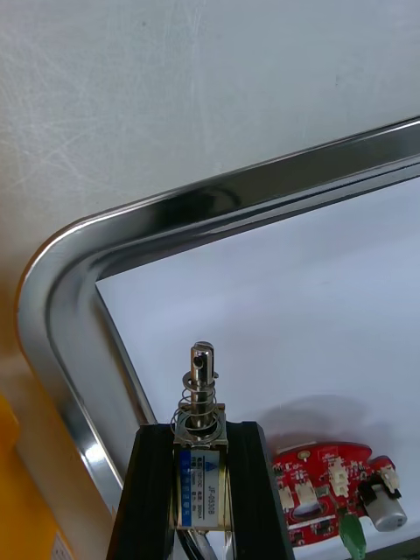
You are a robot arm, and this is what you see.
Is the surface at <315, 536> in excess of 300 mm from the lens? Answer: no
How far away does the surface at <168, 91> sit from the point where this was shot? Use millimetres. Just the number. Answer: 125
Please tell me the depth of the surface at <349, 403> as seen from the camera. Use millimetres. Just the number. Answer: 170
